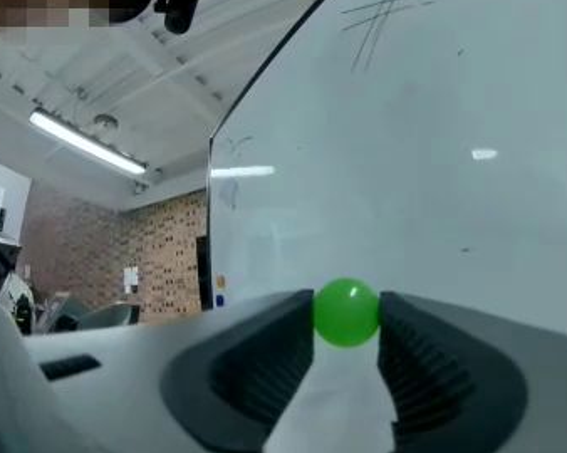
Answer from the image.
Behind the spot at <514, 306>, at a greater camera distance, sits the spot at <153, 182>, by 3392 mm.
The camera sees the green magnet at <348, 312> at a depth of 112 mm.
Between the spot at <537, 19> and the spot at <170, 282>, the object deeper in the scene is the spot at <170, 282>.
